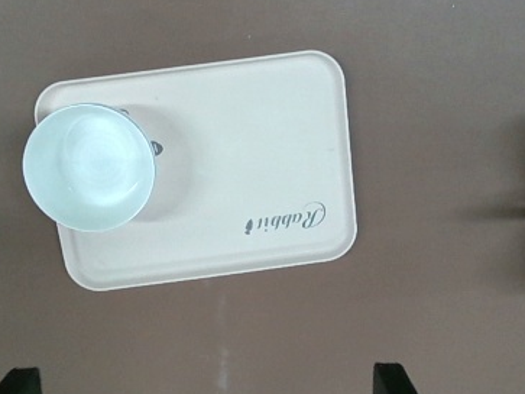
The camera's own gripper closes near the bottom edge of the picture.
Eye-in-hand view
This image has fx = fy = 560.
Tell me the sideways distance I'd have to cover to line up with the pale cup located at <90, 167>. Give it in centimetres. Reply in plain English.
In the left-right direction, the pale cup located at <90, 167> is displaced from the claw by 14.4 centimeters left.

In the wrist view, how should the gripper be shifted to sit in line with the tray located at <271, 142> in centimetres? Reply in plain English.
The lateral and vertical move bringing the gripper in line with the tray located at <271, 142> is 3.5 centimeters right and 4.8 centimeters up.

How much more must the gripper move forward for its fingers to be level with the pale cup located at <90, 167> in centimetres? Reply in plain English.
The pale cup located at <90, 167> lies ahead of the gripper tips, along the gripper axis, by 39.3 centimeters.

In the direction the fingers point, how far is the tray located at <271, 142> ahead of the jaws in centimetres? Reply in plain English.
Looking down the gripper's axis, the fingertips are behind the tray located at <271, 142> by 41.2 centimeters.

Relative to the claw's center line in the wrist camera, how far up or down is the pale cup located at <90, 167> in centimetres? Reply in plain English.
Viewed through the wrist-mounted camera, the pale cup located at <90, 167> is displaced vertically from the gripper's boresight by 2.5 centimeters up.

